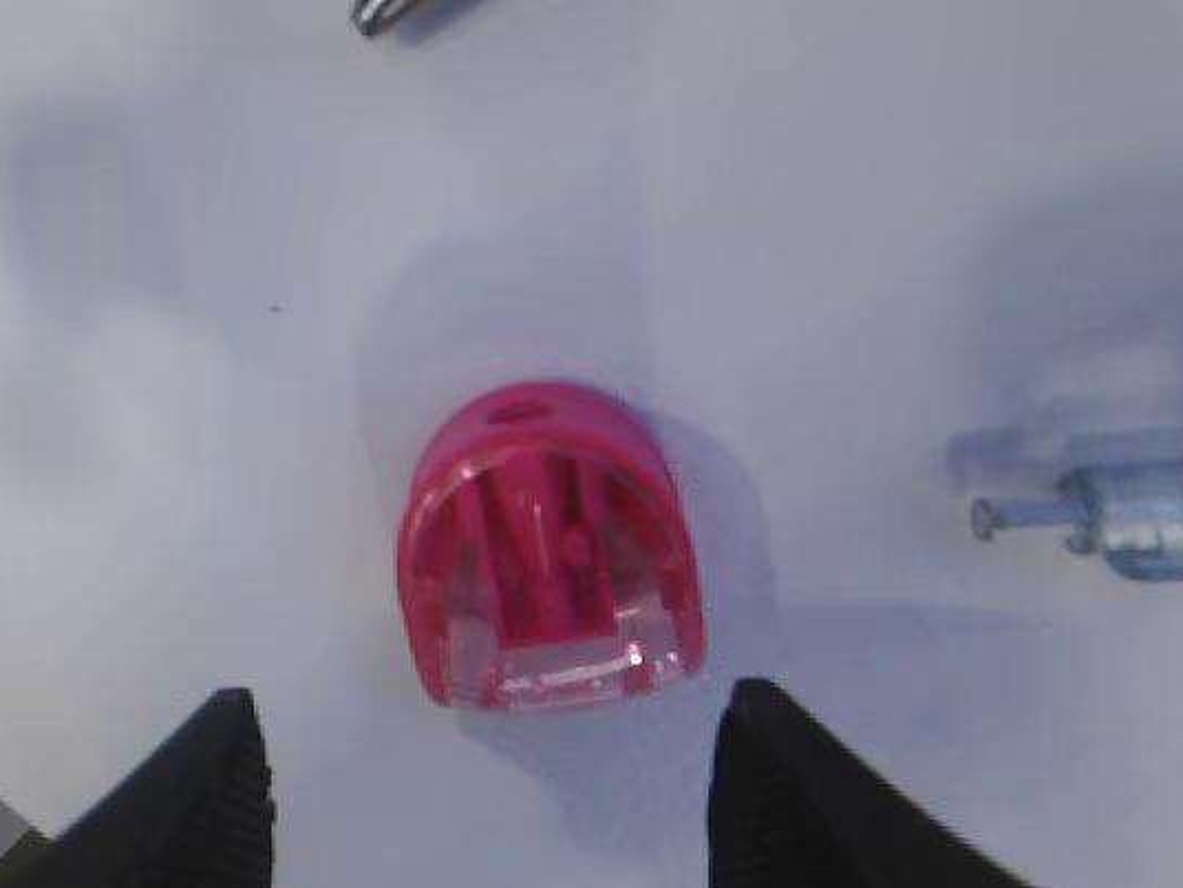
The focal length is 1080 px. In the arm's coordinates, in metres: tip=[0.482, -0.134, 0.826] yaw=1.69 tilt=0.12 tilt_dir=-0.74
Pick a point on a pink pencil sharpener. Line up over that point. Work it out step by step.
Pink pencil sharpener: at (548, 573)
Where the gripper would land: (488, 639)
Gap right in the picture: about 0.007 m
Gap up in the picture: about 0.009 m
Picture right, in the arm's axes = (cos(yaw), sin(yaw)) = (cos(1.69), sin(1.69)) = (-0.119, 0.993)
Picture up, in the arm's axes = (-sin(yaw), cos(yaw)) = (-0.993, -0.119)
Move = gap right * picture right + gap up * picture up = 0.007 * (-0.119, 0.993) + 0.009 * (-0.993, -0.119) = (-0.010, 0.006) m
Target = tip + move = (0.482, -0.134) + (-0.010, 0.006) = (0.472, -0.128) m
Length of the move = sqrt((-0.010)^2 + 0.006^2) = 0.012 m
Lined up before the move (within 0.02 m)? 0.012 < 0.02, so yes
